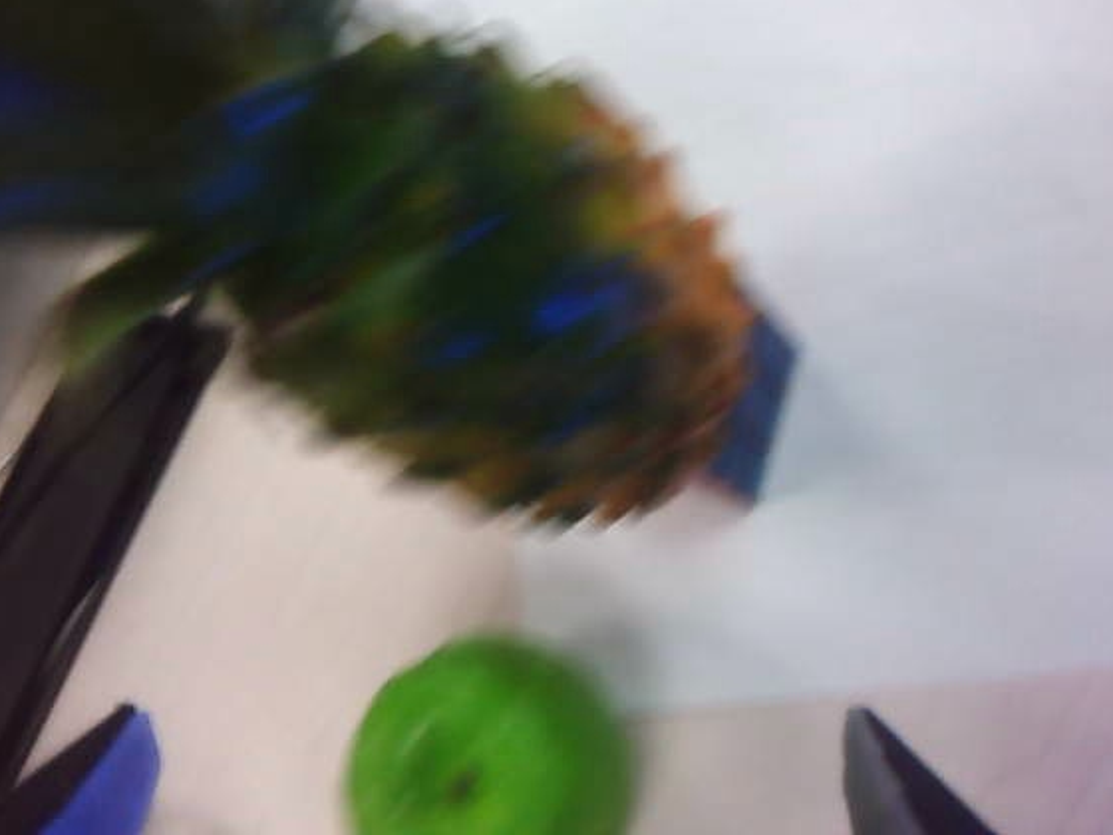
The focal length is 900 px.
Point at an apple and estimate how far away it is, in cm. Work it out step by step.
Location: (491, 744)
Edge pixels: (354, 734), (627, 734)
Span in pixels = 627 − 354 = 273 px
Actual span ≈ 7.6 cm
Depth = focal length × actual span ÷ span in pixels = 900 × 7.6 ÷ 273 = 25.1 cm
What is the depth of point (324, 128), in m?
0.13
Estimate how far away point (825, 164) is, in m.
0.32
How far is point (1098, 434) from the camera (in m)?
0.25
